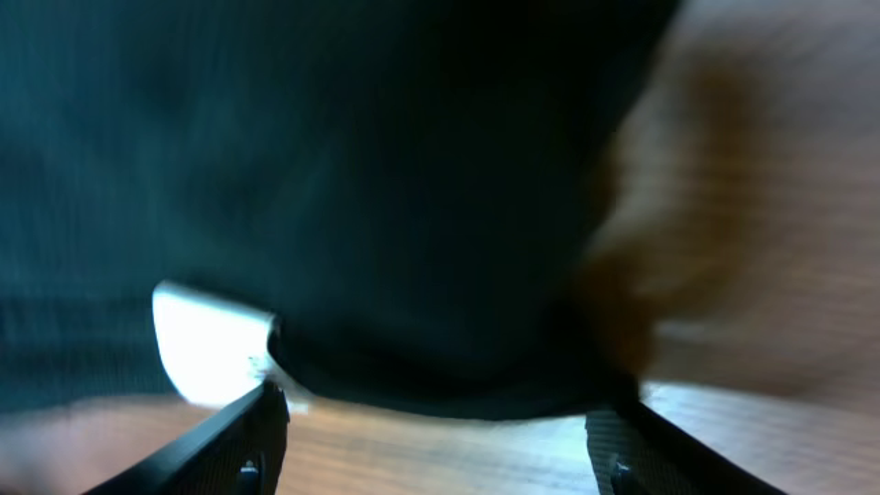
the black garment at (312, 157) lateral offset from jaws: 0.030 meters left
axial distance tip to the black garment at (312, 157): 0.034 meters
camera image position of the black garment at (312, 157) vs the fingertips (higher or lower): higher
